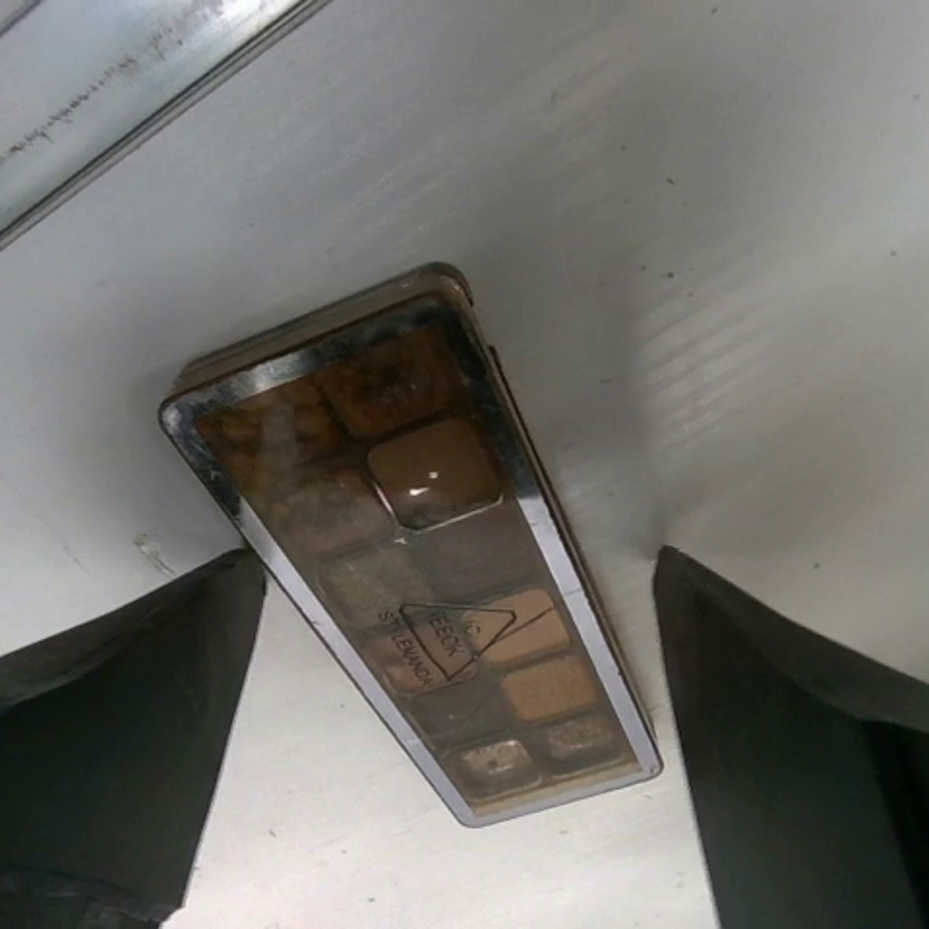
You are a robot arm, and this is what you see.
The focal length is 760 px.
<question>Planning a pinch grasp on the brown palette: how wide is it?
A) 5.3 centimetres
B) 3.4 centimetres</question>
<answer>A) 5.3 centimetres</answer>
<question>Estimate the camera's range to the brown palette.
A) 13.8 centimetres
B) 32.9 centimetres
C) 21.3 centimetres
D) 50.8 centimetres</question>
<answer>A) 13.8 centimetres</answer>
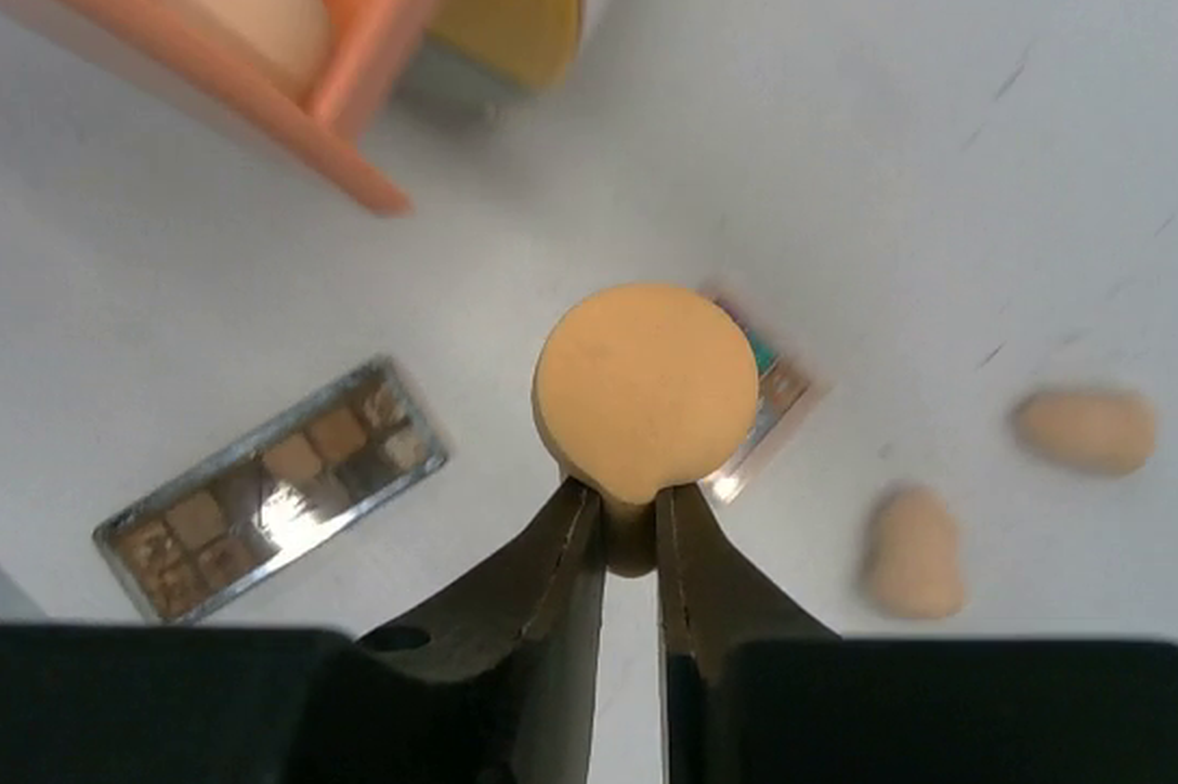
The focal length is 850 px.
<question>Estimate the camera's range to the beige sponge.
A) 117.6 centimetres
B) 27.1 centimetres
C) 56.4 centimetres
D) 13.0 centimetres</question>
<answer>D) 13.0 centimetres</answer>
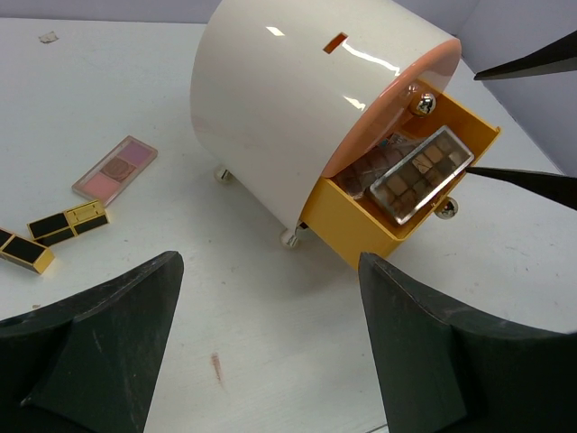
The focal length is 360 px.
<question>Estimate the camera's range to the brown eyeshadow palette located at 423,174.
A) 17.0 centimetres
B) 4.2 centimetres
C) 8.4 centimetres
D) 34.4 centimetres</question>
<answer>D) 34.4 centimetres</answer>
